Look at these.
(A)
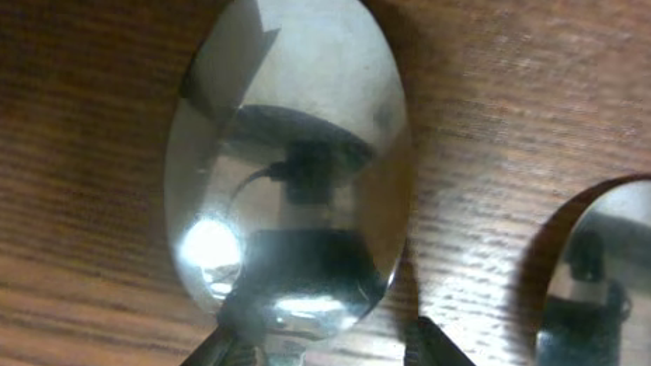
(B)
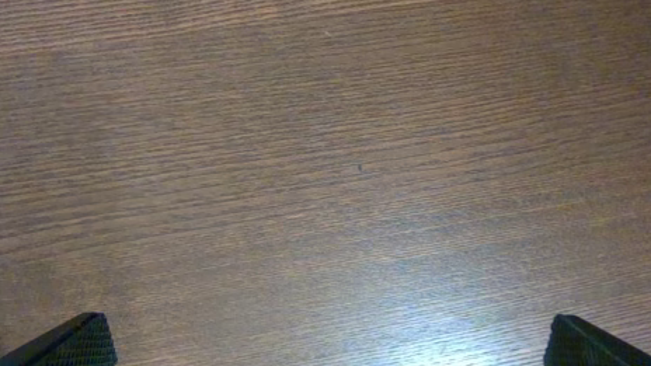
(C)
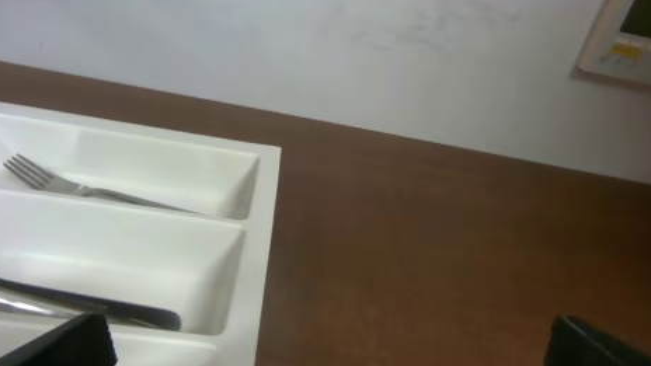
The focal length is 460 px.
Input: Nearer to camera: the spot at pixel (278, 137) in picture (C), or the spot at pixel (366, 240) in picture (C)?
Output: I'd say the spot at pixel (366, 240) in picture (C).
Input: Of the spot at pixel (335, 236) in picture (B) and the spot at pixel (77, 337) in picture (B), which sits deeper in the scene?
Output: The spot at pixel (335, 236) in picture (B), it's more distant.
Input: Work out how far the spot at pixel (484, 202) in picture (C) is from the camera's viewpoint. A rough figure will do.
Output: The spot at pixel (484, 202) in picture (C) sits about 519 millimeters away.
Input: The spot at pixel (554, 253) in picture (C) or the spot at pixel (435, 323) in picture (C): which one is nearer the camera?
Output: The spot at pixel (435, 323) in picture (C), it seems.
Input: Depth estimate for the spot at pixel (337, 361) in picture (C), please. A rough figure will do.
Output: Close to 294 millimeters.
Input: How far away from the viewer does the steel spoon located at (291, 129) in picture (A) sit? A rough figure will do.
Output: It's about 76 millimeters away.
